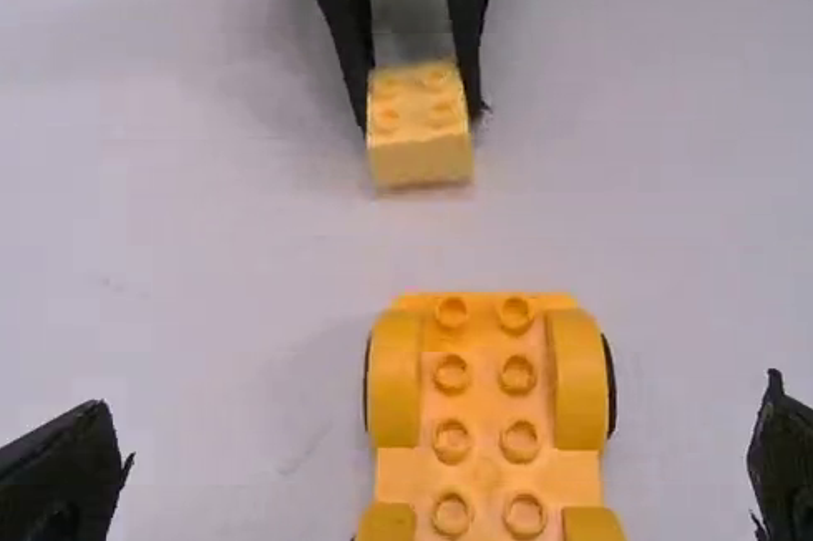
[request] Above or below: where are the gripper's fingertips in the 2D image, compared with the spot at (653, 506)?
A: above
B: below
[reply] A
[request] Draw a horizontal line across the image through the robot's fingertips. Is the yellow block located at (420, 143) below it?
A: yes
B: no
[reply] B
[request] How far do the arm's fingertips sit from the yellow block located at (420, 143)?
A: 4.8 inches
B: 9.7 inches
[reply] A
